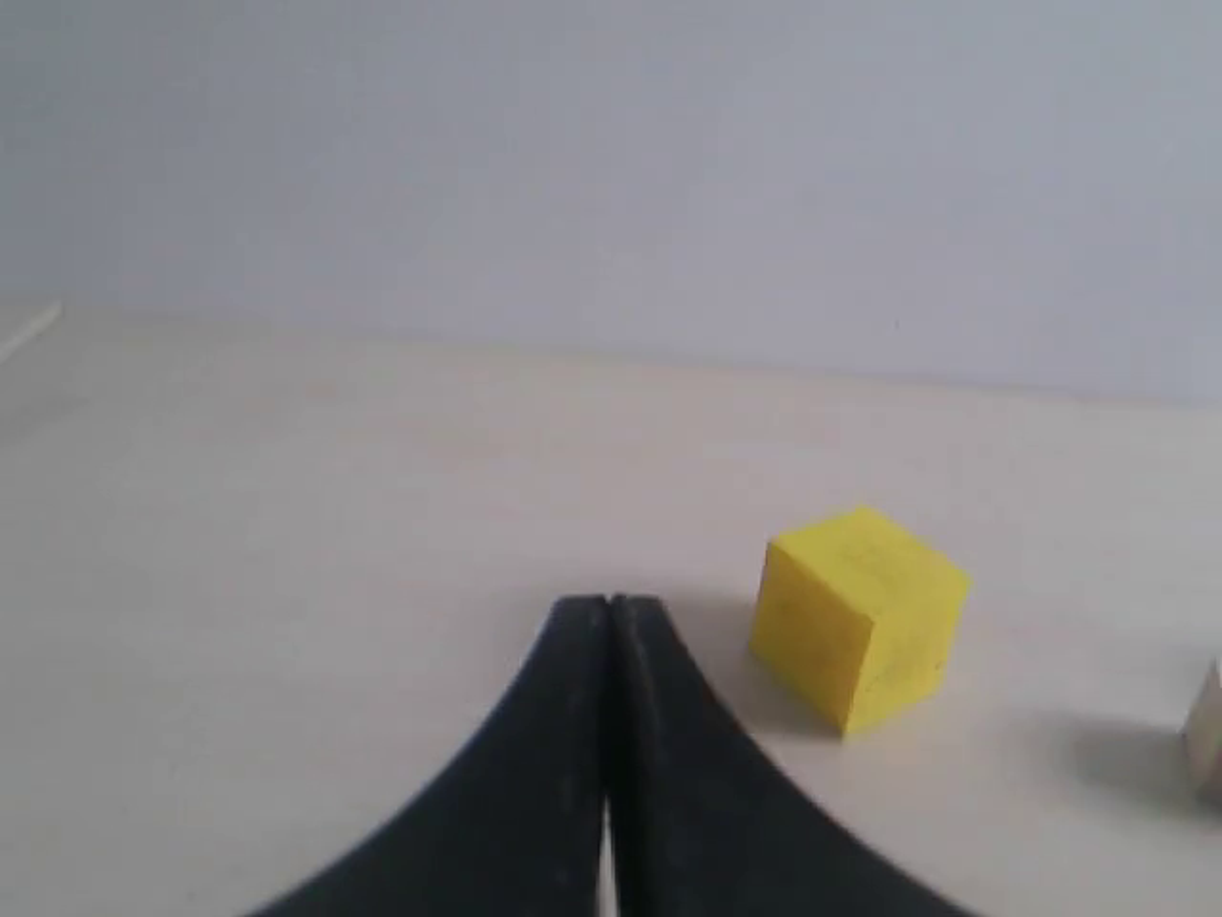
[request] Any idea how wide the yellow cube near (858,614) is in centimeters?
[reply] The real width of the yellow cube near (858,614) is roughly 9.4cm.
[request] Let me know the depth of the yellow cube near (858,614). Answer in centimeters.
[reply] The scene depth at the yellow cube near (858,614) is 36.7cm.
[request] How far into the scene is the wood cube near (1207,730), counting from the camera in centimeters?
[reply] From the lens, the wood cube near (1207,730) is about 37.9cm away.
